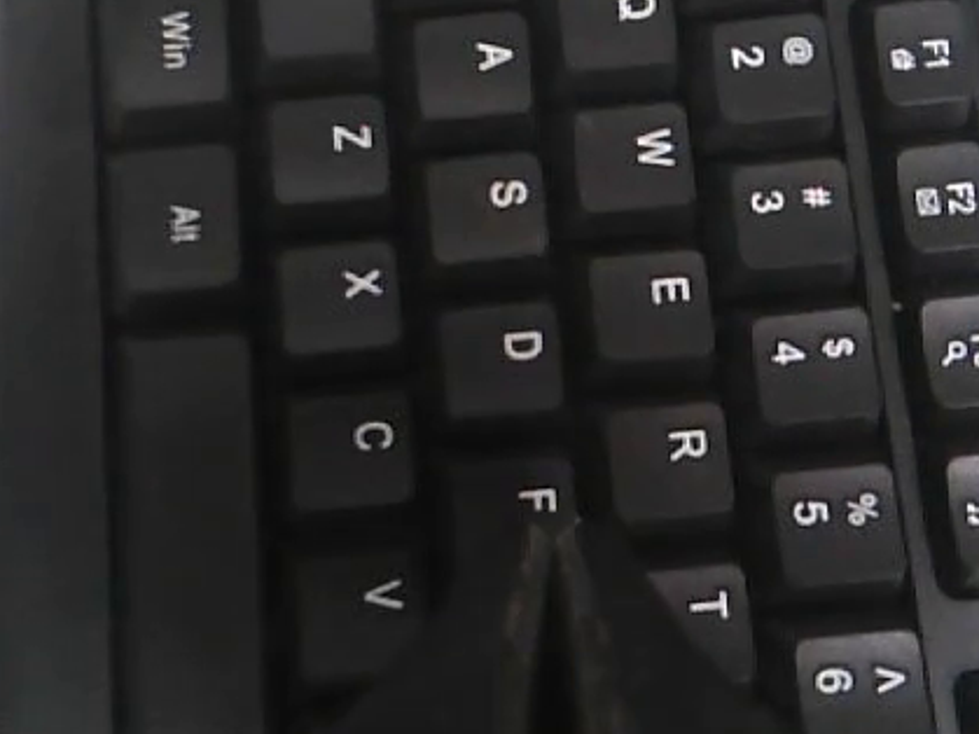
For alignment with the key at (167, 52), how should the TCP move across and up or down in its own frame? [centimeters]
Left: 4.7 centimeters, up: 5.7 centimeters.
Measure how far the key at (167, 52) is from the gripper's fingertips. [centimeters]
About 8.8 centimeters.
